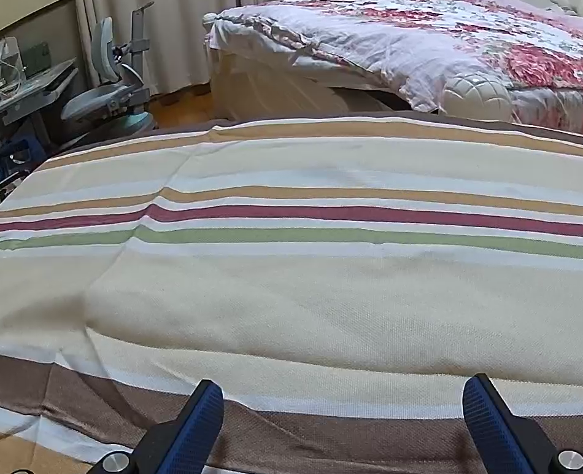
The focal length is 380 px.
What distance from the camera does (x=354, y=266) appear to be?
0.17 m

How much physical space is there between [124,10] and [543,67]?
241.9cm

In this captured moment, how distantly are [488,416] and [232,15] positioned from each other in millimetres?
1665

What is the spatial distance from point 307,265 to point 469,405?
10.0 centimetres

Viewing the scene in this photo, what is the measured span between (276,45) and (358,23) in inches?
9.21

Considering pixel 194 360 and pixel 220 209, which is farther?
pixel 220 209

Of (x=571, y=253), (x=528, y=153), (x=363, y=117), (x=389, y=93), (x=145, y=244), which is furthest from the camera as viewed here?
(x=389, y=93)

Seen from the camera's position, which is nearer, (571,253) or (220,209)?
(571,253)

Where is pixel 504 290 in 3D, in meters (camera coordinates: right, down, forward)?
(0.097, 0.022, 0.151)

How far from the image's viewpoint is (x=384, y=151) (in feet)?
0.84

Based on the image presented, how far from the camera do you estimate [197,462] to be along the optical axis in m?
0.09

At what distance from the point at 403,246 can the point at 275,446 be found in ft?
0.37

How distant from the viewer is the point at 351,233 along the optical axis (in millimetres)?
193

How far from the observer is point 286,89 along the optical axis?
984 millimetres

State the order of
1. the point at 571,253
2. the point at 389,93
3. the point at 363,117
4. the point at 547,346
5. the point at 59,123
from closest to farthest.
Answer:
the point at 547,346 → the point at 571,253 → the point at 363,117 → the point at 389,93 → the point at 59,123

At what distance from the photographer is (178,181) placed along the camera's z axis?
0.26 m

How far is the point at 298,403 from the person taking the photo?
0.12 m

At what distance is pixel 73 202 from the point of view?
0.27 m

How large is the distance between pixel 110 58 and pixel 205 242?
6.277 feet

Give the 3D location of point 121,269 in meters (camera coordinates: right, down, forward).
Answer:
(-0.092, 0.015, 0.188)

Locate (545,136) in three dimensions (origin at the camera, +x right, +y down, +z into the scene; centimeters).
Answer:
(21.8, -9.7, 26.8)

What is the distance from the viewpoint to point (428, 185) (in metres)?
0.22

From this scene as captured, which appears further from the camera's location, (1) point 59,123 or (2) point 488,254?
(1) point 59,123
